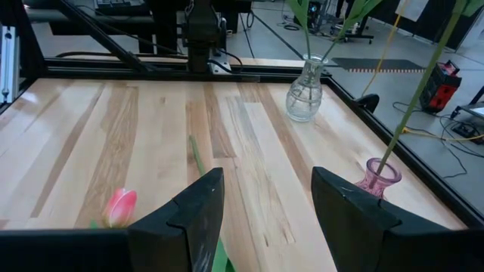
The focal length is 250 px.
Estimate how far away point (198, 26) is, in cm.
54.4
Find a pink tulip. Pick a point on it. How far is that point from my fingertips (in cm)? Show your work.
Where the fingertips would meet: at (269, 179), depth ≈ 10.9 cm
Pink tulip: at (119, 208), depth ≈ 28.4 cm
Forward = object depth - fingertip depth = 28.4 - 10.9 = 17.5 cm
Right of the fingertips ≈ -15.7 cm
Down from the fingertips ≈ 6.4 cm
Distance = √(forward² + right² + down²) = √(17.5² + (-15.7)² + 6.4²) = 24.4 cm
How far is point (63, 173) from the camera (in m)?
0.353
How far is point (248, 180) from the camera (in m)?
0.385
